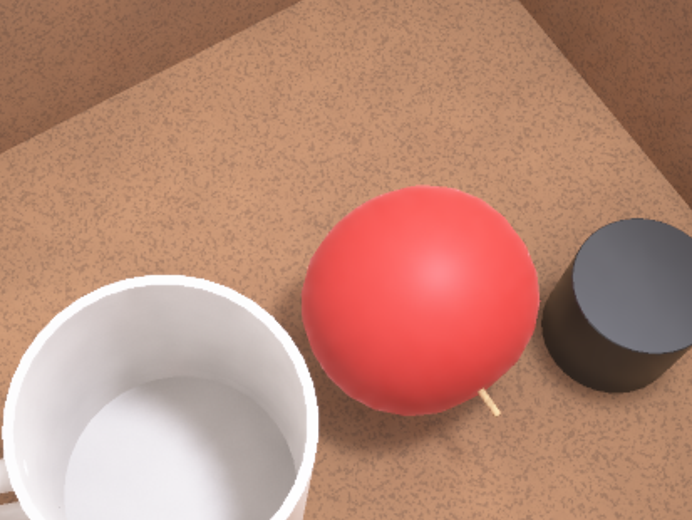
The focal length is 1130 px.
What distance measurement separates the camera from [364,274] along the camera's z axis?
0.366 metres

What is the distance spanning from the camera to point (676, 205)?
0.469 meters

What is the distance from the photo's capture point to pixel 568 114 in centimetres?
48.2

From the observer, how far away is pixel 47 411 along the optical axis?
1.174 feet

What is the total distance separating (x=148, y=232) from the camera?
17.65 inches

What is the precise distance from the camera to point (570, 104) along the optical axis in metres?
0.484

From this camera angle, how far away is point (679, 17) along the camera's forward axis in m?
0.416
